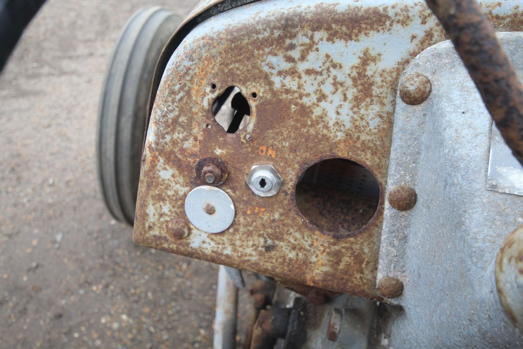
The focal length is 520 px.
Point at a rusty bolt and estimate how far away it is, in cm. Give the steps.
Location: (414, 89)
Opposite edges: (401, 98), (429, 80)
Size in the image = √((429 - 401)² + (98 - 80)²) = 33 px
Actual size ≈ 1.9 cm
Depth = focal length × actual size / size in the image = 520 × 1.9 / 33 = 29.9 cm
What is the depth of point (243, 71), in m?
0.324
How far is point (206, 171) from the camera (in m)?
0.333
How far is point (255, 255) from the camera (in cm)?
34.2
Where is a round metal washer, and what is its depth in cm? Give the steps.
Location: (203, 206)
Opposite edges: (188, 194), (231, 223)
Size in the image = √((231 - 188)² + (223 - 194)²) = 52 px
Actual size ≈ 3.5 cm
Depth = focal length × actual size / size in the image = 520 × 3.5 / 52 = 35.0 cm
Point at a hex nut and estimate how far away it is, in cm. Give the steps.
Location: (264, 180)
Opposite edges: (249, 173), (279, 187)
Size in the image = √((279 - 249)² + (187 - 173)²) = 33 px
Actual size ≈ 2.2 cm
Depth = focal length × actual size / size in the image = 520 × 2.2 / 33 = 34.7 cm
